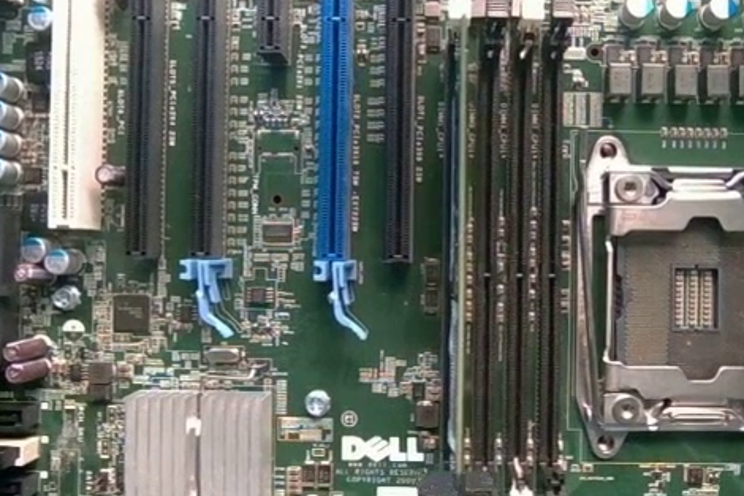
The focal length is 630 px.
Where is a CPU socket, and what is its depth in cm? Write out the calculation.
Location: (690, 331)
Endpoints: (694, 168), (694, 430)
Apparent size = 430 − 168 = 262 px
Real size ≈ 8.3 cm
Distance = focal length × real size ÷ apparent size = 630 × 8.3 ÷ 262 = 20.0 cm
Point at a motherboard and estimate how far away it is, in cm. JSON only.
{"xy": [406, 173], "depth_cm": 19.7}
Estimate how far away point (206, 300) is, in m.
0.190
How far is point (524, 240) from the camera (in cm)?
20.1
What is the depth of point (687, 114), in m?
0.203
